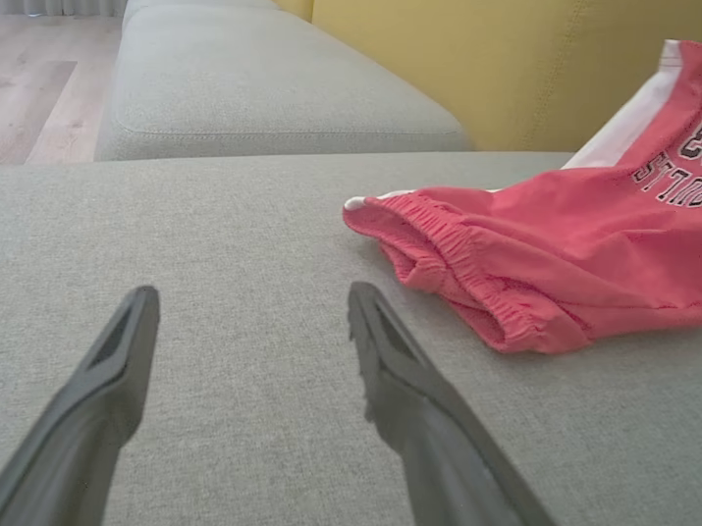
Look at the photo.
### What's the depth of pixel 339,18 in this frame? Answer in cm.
136.7 centimetres

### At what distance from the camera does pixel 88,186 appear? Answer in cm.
36.6 centimetres

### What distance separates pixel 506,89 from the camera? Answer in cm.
77.8 centimetres

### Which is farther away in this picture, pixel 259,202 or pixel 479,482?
pixel 259,202

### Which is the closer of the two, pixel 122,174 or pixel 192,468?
pixel 192,468

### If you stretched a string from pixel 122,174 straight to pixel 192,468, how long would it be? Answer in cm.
30.2 centimetres

